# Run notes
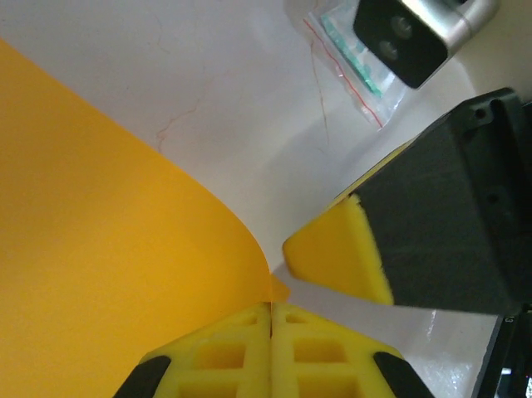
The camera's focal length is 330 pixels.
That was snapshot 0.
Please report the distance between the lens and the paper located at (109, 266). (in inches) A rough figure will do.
Close to 5in.
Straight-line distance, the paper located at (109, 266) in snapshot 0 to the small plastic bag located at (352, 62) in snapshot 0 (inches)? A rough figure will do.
approx 8in
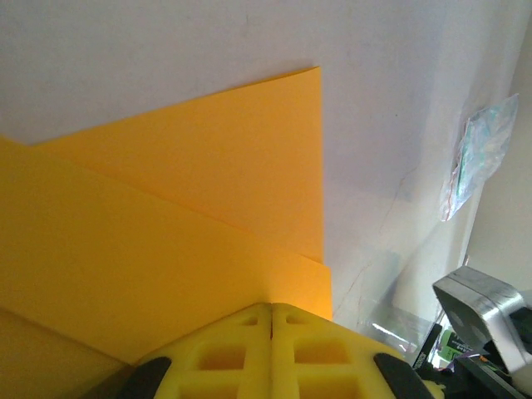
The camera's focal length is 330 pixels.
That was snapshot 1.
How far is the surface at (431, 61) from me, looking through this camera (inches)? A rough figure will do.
Maybe 6in.
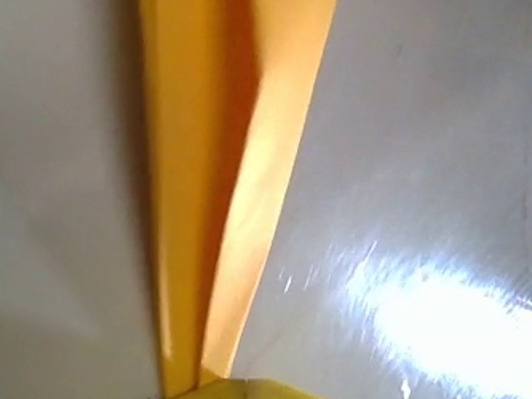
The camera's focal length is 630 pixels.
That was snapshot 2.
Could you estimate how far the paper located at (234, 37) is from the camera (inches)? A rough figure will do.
Maybe 3in.
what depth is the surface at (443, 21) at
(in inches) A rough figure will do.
It's roughly 4in from the lens.
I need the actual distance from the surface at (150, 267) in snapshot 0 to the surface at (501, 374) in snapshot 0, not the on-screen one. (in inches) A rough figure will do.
It comes to 11in.
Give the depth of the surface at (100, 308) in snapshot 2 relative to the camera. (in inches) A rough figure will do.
3in.
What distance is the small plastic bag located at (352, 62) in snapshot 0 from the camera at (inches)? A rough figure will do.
Estimated at 9in.
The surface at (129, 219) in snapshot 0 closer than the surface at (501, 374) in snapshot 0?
yes
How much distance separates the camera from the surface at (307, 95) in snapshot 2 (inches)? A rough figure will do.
Depth: 3in.
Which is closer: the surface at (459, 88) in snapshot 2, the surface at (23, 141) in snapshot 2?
The surface at (23, 141) in snapshot 2 is nearer.
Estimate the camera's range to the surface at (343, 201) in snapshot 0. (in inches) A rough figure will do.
Depth: 4in.
